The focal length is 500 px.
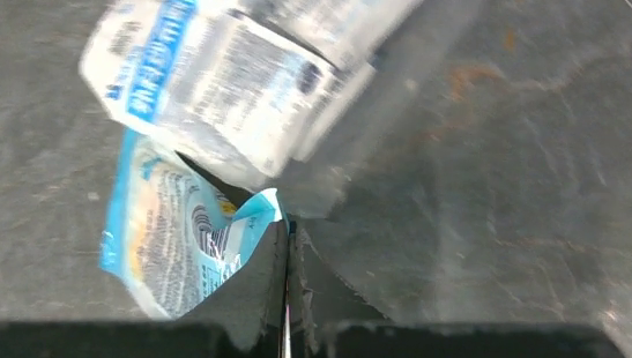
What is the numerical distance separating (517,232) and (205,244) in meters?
0.124

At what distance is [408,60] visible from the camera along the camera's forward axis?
0.652 feet

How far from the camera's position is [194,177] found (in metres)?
0.218

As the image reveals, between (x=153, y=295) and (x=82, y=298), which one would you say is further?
(x=82, y=298)

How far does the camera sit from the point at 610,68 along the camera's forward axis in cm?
17.1

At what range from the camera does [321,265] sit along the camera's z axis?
0.351 feet

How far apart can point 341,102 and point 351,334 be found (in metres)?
0.158

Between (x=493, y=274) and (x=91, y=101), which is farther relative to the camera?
(x=91, y=101)

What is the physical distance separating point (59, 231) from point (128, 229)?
90mm

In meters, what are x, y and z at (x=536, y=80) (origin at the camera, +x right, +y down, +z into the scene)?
(0.078, -0.035, 0.180)

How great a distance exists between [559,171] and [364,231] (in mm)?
77

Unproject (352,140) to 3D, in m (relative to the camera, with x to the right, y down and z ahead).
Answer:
(0.015, -0.016, 0.211)

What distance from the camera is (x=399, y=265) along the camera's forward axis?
0.673 ft

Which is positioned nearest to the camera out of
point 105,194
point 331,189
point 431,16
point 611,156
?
point 611,156

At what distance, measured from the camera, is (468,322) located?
0.194 meters

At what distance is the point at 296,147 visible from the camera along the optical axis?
0.194m

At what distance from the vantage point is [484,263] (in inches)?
7.50

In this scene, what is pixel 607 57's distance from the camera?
0.560ft

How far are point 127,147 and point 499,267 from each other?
0.574 feet

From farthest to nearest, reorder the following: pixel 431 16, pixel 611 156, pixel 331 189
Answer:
pixel 331 189 > pixel 431 16 > pixel 611 156

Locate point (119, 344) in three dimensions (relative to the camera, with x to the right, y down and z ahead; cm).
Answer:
(-1.3, 1.1, 3.3)

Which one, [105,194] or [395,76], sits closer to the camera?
[395,76]

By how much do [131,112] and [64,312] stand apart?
0.498 ft
